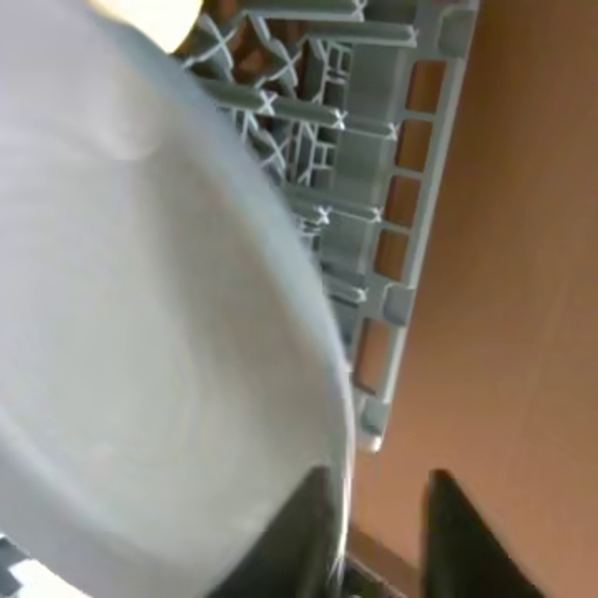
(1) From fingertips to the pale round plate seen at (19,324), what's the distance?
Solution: 130 mm
